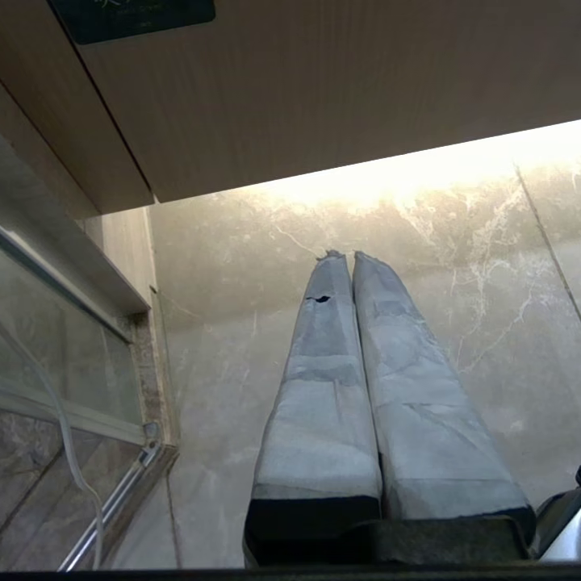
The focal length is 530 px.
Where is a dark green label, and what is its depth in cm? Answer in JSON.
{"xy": [97, 25], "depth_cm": 33.9}
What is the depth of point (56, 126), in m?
0.412
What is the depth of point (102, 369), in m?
0.530
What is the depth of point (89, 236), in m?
0.484
